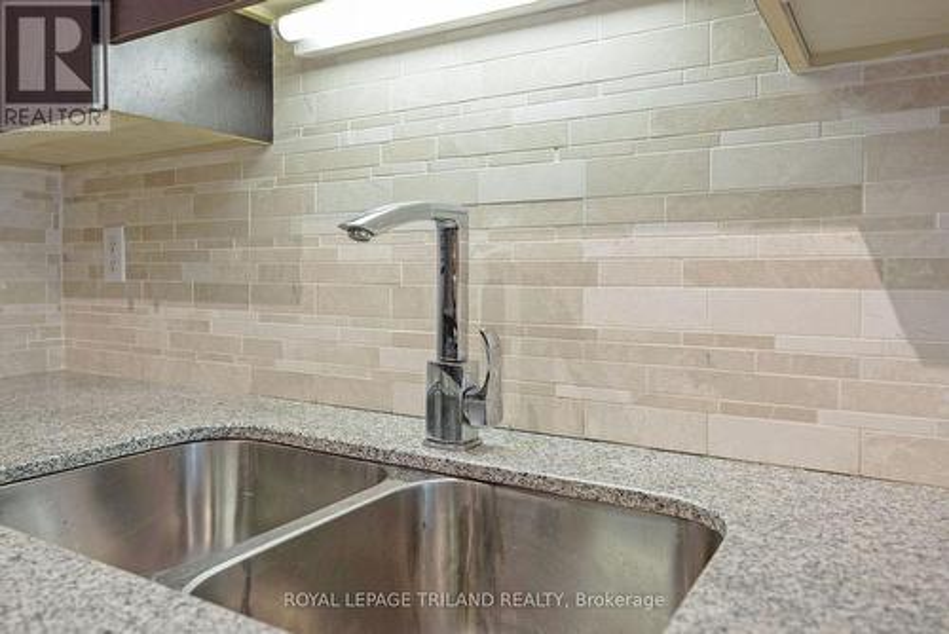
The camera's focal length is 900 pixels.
[request] Do you know how wide the chrome faucet is in cm?
[reply] 6.0 cm, roughly.
[request] Longest side of the chrome faucet — how long in cm?
[reply] Roughly 24.6 cm at its longest.
[request] The faucet base: how long in cm?
[reply] It comes to about 5.8 cm.
[request] Tell me the distance between the camera and the chrome faucet. (Unit: cm)
[reply] Around 89.3 cm.
[request] How long is the faucet handle lever, measured along its longest visible side in cm?
[reply] About 9.2 cm, I think.
[request] Estimate, in the real 3D scene, the distance from the faucet handle lever at (488, 390) to the faucet base at (452, 445). (Unit: cm)
[reply] I get 6.5 cm.
